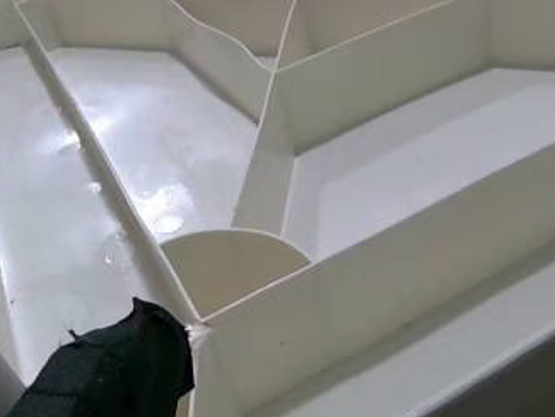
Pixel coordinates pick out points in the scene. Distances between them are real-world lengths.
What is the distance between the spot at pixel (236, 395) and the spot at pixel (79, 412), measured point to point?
Roughly 8.4 cm in a straight line.
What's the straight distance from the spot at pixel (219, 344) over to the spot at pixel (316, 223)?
My estimate is 9.1 cm.
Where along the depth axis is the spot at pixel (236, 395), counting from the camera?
Depth: 15.2 cm.
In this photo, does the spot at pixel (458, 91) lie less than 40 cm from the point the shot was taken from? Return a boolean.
true
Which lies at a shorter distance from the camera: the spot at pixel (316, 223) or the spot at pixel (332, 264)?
That's the spot at pixel (332, 264).
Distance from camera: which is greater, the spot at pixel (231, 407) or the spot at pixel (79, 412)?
That would be the spot at pixel (231, 407).
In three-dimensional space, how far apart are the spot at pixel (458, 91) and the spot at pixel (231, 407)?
They're about 18.0 cm apart.
